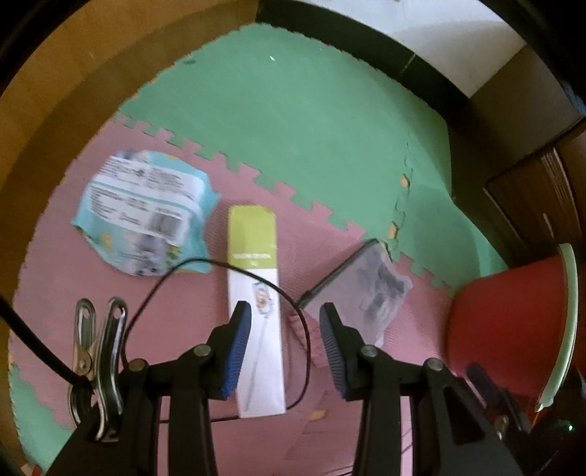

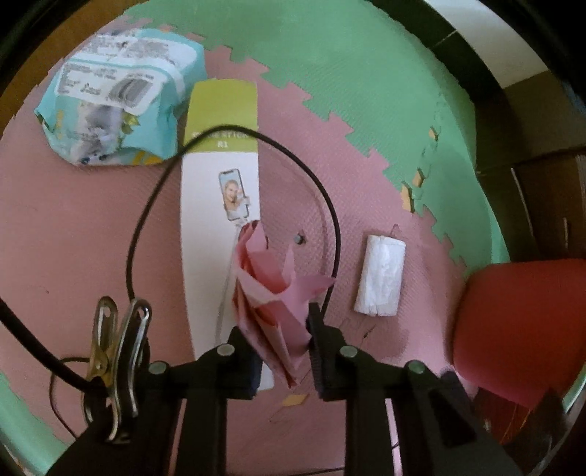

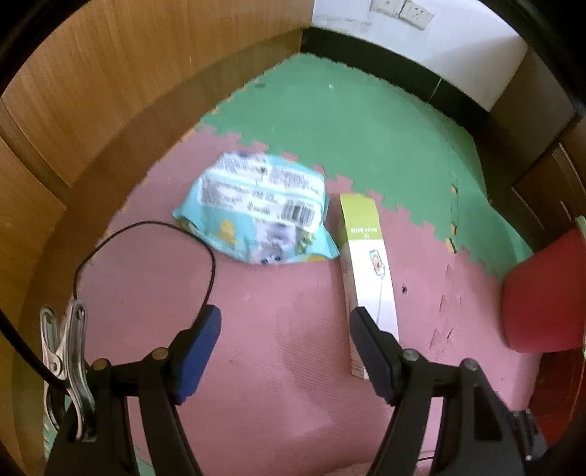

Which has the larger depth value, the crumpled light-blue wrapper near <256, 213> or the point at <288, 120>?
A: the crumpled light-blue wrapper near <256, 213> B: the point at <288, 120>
B: the point at <288, 120>
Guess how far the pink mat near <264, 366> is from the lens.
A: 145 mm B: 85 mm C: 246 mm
C: 246 mm
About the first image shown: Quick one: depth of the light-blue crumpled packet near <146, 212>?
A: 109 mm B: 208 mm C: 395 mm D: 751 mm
B: 208 mm
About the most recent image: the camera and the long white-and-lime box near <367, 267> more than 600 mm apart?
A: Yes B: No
B: No
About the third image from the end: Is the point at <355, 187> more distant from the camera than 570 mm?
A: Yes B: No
B: No
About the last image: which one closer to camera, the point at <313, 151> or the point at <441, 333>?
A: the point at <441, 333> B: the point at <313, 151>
A: the point at <441, 333>
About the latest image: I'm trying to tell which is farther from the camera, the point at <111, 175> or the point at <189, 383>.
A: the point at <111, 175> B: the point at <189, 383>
A: the point at <111, 175>
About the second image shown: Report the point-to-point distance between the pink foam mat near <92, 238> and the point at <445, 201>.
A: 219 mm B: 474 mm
B: 474 mm
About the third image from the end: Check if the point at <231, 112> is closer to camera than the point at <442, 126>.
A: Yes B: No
A: Yes
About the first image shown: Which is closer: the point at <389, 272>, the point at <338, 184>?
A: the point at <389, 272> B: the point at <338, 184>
A: the point at <389, 272>
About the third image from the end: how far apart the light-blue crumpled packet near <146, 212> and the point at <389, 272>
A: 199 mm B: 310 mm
B: 310 mm
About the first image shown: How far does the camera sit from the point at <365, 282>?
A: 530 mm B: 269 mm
B: 269 mm
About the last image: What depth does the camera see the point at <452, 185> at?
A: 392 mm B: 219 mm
A: 392 mm
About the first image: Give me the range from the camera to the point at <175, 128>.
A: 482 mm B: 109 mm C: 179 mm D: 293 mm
D: 293 mm
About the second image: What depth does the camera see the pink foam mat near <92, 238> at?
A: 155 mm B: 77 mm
A: 155 mm
